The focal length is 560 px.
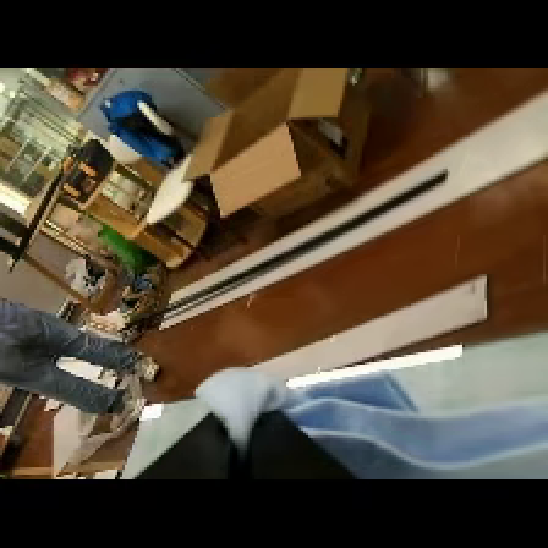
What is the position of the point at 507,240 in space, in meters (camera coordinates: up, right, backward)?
(0.164, 0.695, -1.448)

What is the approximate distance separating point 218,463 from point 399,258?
1.671 meters

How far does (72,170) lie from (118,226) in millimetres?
373

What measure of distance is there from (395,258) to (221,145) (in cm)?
107.6

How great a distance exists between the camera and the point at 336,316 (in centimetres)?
181.6

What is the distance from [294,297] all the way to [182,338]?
73.0cm

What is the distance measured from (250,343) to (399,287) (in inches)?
26.44

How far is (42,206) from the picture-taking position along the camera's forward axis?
309.2cm

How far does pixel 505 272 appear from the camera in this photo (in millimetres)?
1401

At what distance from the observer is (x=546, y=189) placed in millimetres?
1426

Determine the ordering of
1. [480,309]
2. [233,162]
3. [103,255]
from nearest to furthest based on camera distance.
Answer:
1. [480,309]
2. [233,162]
3. [103,255]

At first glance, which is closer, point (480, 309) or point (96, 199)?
point (480, 309)

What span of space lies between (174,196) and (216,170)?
0.298 meters

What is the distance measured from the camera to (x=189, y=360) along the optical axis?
2435 millimetres

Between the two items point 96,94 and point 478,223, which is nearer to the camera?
point 478,223

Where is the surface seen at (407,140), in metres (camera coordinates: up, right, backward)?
(0.595, 0.615, -2.038)

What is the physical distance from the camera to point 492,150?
1.678 metres

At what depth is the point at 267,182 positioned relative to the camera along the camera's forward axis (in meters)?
2.258

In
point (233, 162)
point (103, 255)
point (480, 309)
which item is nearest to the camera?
point (480, 309)

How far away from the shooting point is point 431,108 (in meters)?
2.011

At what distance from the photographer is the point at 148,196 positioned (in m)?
3.035

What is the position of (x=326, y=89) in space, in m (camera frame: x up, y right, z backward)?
(0.849, 0.349, -2.213)
